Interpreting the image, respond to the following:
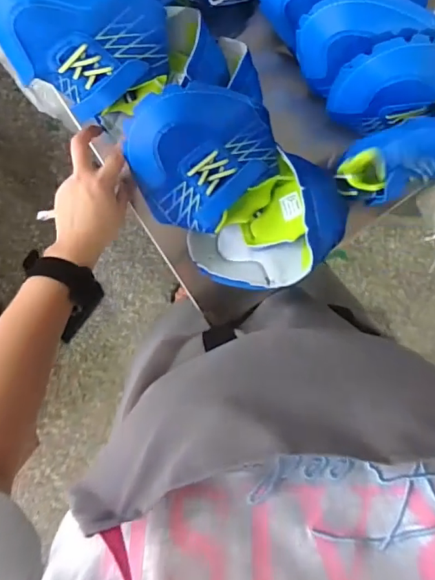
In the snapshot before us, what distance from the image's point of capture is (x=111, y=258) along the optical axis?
52.26 inches

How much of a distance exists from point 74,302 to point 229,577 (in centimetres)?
31.2

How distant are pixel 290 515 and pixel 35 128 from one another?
4.475 feet

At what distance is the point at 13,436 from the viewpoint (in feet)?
1.32

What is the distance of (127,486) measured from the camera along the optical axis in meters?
0.23

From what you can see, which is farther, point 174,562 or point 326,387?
point 326,387

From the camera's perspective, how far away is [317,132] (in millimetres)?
623

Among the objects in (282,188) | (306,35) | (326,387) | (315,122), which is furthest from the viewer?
(315,122)

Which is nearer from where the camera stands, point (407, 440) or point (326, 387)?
point (407, 440)

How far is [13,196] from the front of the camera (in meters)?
1.36

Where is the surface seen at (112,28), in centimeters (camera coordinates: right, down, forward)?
(-10.2, -25.2, 39.9)

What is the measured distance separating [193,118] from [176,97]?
0.03m

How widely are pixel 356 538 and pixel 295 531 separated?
0.03 m

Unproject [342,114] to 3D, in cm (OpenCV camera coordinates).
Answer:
(14.4, -20.4, 49.0)

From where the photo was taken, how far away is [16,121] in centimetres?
128.9

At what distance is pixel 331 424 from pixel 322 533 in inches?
1.62

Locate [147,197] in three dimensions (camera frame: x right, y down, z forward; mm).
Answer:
(-79, -111, 517)

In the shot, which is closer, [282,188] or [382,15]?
[382,15]

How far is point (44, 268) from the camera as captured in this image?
453mm

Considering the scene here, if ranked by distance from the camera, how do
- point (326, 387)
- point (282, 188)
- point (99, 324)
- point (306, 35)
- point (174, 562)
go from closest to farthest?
1. point (174, 562)
2. point (326, 387)
3. point (306, 35)
4. point (282, 188)
5. point (99, 324)

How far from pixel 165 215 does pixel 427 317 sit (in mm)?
1141

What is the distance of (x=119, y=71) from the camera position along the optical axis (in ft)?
1.39

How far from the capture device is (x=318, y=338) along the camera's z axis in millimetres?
313
